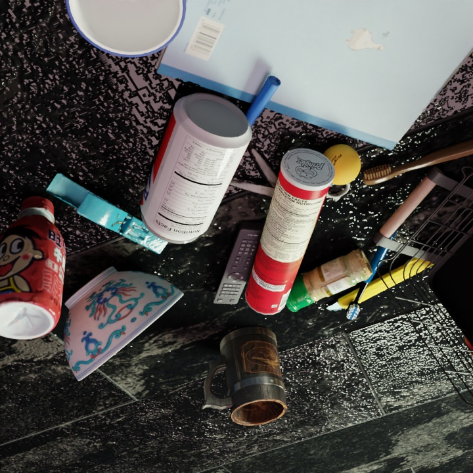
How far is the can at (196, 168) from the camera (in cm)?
55.0
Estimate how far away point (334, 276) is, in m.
0.717
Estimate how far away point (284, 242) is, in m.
0.615
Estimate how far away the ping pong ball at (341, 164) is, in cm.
59.7
